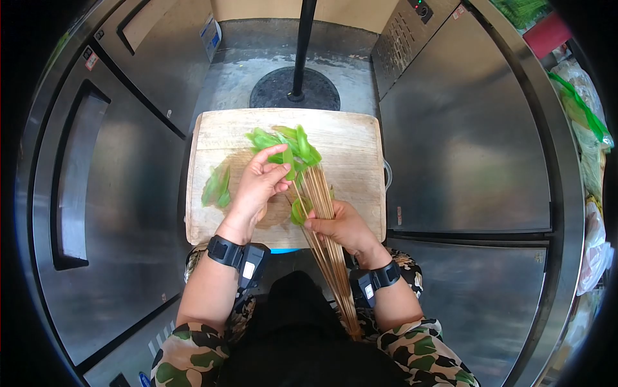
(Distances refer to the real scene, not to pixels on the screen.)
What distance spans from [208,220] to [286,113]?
0.316 meters

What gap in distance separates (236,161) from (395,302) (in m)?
0.433

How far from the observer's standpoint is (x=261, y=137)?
41.8cm

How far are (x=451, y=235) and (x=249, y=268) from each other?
44.3 centimetres

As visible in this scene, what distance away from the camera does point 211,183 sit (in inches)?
16.18

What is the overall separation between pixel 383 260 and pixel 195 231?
0.402 metres

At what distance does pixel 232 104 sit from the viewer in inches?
31.69

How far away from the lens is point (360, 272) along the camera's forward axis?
0.277 m

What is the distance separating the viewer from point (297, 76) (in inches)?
26.43

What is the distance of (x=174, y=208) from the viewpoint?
0.552 m

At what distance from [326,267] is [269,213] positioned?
6.90 inches

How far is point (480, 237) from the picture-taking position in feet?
1.045

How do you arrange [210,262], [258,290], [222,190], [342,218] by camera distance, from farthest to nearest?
[258,290], [222,190], [342,218], [210,262]

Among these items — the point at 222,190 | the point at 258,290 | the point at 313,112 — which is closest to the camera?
the point at 222,190

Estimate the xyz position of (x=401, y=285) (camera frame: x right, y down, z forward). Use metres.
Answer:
(0.144, 0.148, 0.292)

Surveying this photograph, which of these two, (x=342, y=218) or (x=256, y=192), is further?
(x=342, y=218)

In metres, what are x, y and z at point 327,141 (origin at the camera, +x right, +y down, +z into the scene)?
(0.026, -0.138, 0.467)

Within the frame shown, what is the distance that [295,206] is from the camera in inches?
13.82

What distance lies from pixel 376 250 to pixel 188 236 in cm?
40.6

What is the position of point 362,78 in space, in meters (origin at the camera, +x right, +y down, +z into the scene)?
(0.259, -0.678, 0.959)

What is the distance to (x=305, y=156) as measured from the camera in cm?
43.8

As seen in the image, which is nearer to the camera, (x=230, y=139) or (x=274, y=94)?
(x=230, y=139)

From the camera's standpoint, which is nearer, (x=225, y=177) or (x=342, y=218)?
(x=342, y=218)
